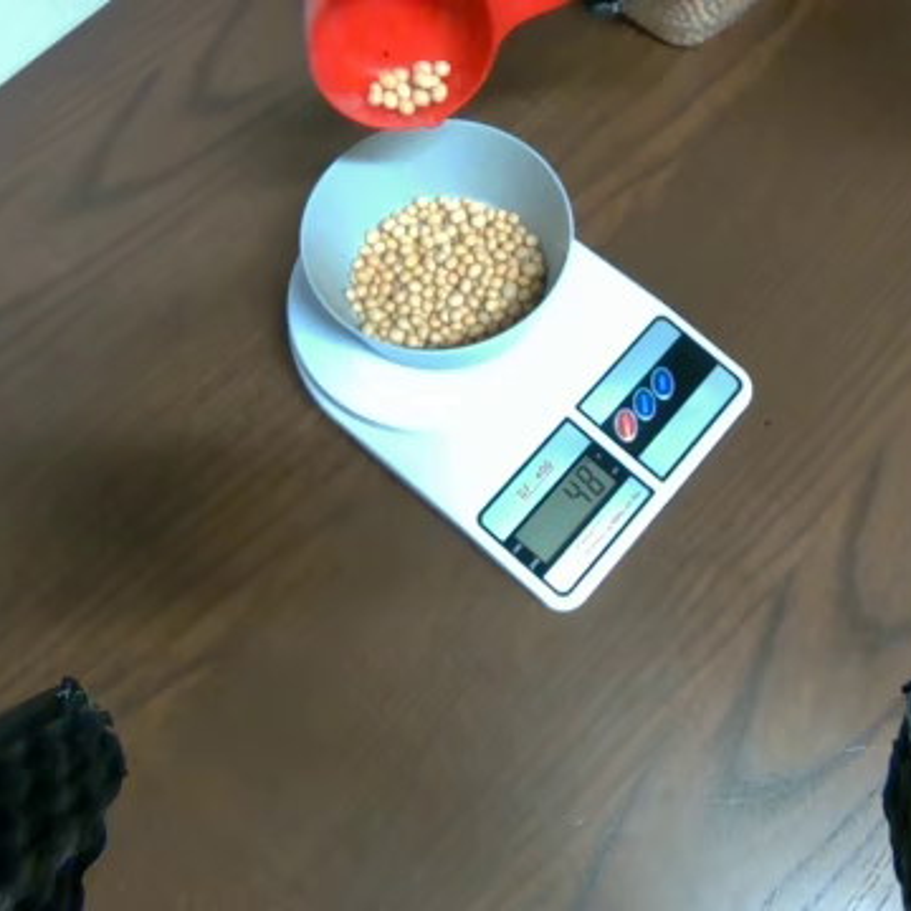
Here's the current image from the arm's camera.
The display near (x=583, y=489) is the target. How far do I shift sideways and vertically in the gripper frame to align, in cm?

right: 4 cm, then down: 11 cm

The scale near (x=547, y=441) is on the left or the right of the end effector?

right

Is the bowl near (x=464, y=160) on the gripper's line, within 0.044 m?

yep

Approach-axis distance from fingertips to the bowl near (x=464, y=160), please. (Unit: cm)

35 cm

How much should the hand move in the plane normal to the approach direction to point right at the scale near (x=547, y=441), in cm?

right: 2 cm, then down: 10 cm

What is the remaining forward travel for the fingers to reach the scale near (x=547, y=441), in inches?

11 in

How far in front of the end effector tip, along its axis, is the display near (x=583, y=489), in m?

0.27 m

